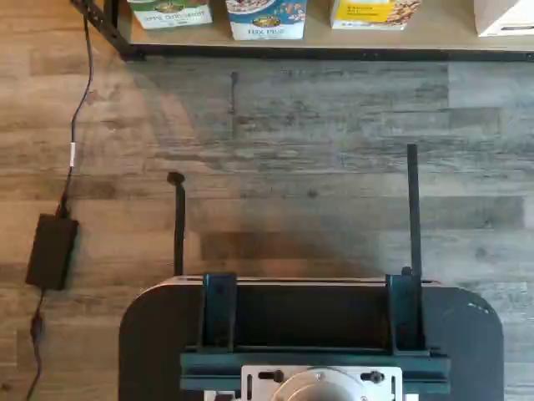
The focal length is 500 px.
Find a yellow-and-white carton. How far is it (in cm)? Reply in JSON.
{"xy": [373, 12], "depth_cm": 83.9}
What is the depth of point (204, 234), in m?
0.992
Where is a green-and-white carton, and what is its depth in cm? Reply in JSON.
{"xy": [168, 12], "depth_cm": 85.3}
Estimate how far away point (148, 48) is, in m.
0.940
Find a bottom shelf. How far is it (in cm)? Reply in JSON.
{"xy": [433, 36], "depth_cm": 91.8}
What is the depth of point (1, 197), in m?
1.003
